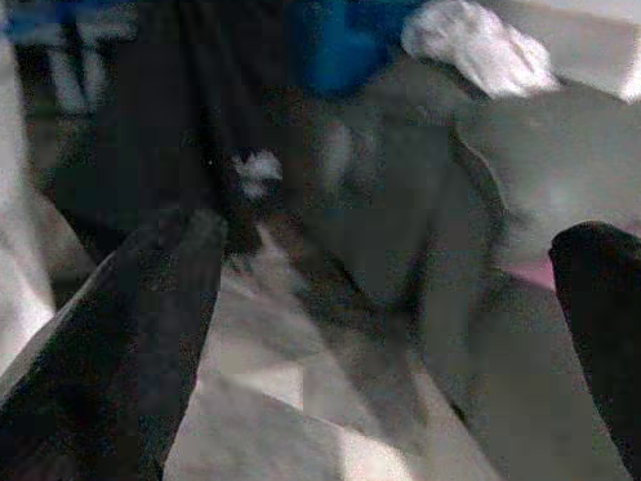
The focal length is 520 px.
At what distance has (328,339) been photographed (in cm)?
105.7

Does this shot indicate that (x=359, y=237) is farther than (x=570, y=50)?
Yes

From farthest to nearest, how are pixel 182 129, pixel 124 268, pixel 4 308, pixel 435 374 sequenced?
pixel 435 374 > pixel 4 308 > pixel 182 129 > pixel 124 268

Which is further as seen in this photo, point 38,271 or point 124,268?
point 38,271

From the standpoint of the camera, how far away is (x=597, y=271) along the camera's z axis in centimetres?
8.6

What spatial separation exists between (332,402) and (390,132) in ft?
1.606

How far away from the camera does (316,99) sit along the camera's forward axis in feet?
3.067

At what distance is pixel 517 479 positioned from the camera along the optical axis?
76.8 cm

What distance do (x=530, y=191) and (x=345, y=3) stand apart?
0.441m

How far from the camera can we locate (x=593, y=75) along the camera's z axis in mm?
752

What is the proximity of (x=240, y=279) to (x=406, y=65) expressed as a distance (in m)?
0.588

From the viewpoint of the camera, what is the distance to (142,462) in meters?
0.073

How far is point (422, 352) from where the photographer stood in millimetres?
943

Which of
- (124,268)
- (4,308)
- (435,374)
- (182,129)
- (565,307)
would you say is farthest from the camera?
(435,374)

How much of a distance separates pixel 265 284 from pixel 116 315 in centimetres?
109.9

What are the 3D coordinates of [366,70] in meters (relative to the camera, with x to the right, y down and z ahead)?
(0.083, -0.303, 0.915)

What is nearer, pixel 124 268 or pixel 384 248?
pixel 124 268

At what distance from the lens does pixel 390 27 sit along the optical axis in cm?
87.8

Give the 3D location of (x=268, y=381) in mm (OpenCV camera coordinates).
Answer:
(-93, 257, 969)

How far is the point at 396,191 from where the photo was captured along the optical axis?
884 millimetres

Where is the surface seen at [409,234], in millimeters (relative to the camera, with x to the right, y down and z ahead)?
(153, -11, 887)

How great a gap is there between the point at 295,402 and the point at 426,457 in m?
0.241

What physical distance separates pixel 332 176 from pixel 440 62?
0.945 ft
